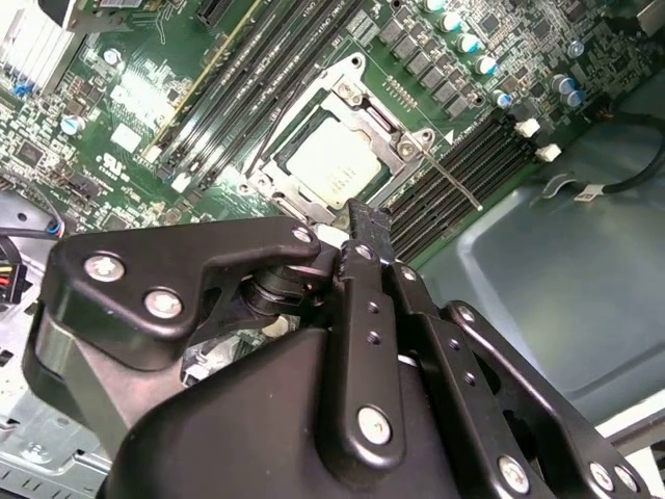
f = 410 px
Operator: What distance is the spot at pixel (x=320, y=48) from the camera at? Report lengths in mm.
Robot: 205 millimetres
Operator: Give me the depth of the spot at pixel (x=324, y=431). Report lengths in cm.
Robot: 6.3 centimetres
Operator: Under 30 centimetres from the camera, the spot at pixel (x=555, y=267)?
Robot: yes
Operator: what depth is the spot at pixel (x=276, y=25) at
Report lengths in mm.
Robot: 199 millimetres
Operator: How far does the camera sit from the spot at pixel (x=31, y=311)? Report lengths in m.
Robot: 0.269 metres
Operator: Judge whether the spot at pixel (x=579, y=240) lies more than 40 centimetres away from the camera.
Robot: no
